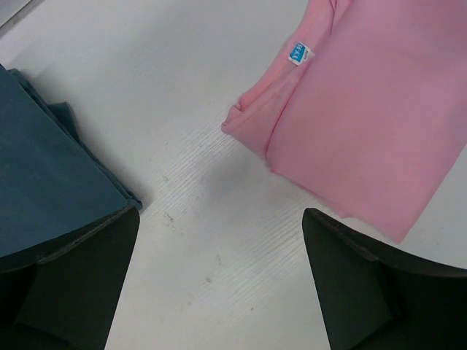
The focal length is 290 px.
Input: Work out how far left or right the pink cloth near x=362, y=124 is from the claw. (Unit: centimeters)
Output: Maybe 14.0 centimeters right.
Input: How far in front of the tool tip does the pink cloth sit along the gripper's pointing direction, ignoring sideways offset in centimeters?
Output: Approx. 14.8 centimeters.
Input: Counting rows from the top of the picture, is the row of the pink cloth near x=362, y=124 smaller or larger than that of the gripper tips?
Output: The row number is smaller for the pink cloth near x=362, y=124.
